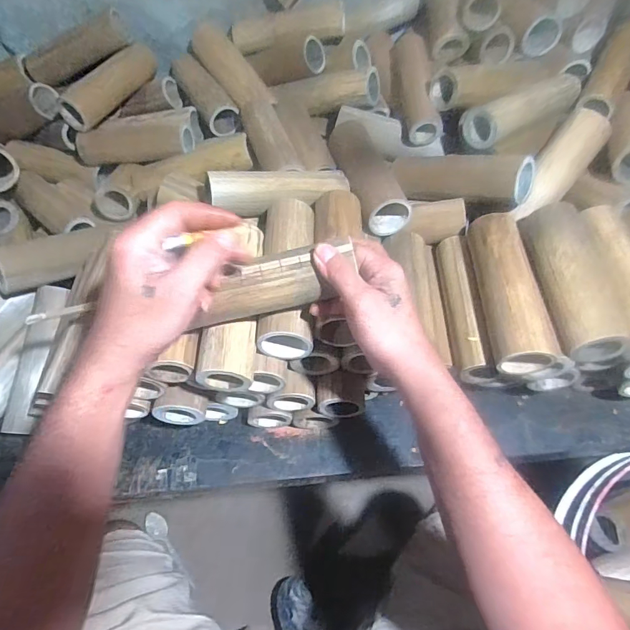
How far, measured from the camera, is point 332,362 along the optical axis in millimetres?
465

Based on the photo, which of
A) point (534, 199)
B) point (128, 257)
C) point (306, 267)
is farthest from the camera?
point (534, 199)

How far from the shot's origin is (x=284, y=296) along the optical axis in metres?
0.372

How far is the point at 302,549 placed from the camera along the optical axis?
3.259 ft

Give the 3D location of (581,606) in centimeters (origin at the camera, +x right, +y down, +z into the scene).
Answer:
(16.9, 18.5, 27.5)

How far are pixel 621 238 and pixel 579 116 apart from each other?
174mm

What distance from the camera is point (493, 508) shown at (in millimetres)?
301

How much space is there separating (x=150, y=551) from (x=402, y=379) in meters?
0.460

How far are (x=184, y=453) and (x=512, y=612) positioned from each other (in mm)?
379

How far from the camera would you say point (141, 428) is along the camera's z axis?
541mm

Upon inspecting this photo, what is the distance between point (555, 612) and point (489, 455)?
100 millimetres

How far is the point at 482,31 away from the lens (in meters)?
0.613

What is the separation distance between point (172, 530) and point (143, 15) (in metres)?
0.998

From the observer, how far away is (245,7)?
707mm

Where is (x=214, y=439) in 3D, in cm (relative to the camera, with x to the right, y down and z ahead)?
(-12.4, 15.4, 53.6)

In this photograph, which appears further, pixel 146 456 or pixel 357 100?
pixel 357 100

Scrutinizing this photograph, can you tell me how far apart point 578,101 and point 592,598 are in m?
0.580

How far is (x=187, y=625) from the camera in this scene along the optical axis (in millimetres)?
510

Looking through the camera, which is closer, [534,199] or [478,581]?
[478,581]

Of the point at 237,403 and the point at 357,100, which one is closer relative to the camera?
the point at 237,403

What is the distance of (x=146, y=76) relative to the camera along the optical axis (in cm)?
74.1

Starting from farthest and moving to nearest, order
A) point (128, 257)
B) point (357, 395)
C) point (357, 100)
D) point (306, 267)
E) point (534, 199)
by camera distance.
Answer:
point (357, 100) → point (534, 199) → point (357, 395) → point (306, 267) → point (128, 257)

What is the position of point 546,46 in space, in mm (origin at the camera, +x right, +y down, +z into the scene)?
(335, -389, 627)
